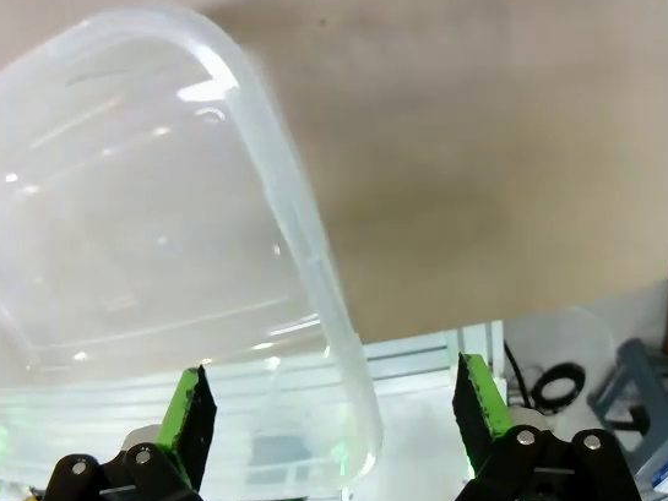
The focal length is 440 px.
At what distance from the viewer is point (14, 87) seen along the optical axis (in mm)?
196

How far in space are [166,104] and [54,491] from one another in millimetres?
180

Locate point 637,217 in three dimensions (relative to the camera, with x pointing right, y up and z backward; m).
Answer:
(0.173, 0.021, -0.213)

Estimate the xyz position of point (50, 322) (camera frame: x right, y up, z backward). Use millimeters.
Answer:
(-210, -52, -282)

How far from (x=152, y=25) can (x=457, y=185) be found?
167mm

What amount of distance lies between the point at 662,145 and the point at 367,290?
0.188m

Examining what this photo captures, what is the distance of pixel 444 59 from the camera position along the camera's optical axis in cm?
18.4

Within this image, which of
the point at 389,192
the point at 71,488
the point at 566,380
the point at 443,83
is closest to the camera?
the point at 71,488

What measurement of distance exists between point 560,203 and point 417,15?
120 millimetres

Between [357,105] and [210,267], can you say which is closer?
[357,105]

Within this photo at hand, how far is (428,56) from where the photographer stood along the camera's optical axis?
7.25 inches

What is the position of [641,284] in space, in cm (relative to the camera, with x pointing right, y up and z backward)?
(19.5, -2.0, -23.4)

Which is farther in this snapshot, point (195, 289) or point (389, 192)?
point (195, 289)

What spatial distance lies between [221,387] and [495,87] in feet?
0.816

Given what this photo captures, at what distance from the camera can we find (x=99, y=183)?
0.224 m

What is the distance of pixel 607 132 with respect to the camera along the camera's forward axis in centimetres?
19.2

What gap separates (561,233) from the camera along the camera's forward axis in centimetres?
22.2

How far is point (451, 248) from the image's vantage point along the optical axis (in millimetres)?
231

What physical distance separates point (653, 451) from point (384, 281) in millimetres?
1410

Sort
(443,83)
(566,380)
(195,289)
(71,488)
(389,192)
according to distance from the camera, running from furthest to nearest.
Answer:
(566,380) > (195,289) > (389,192) > (443,83) > (71,488)

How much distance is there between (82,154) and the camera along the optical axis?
0.216m

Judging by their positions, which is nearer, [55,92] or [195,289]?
[55,92]

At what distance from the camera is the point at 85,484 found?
3.08 inches
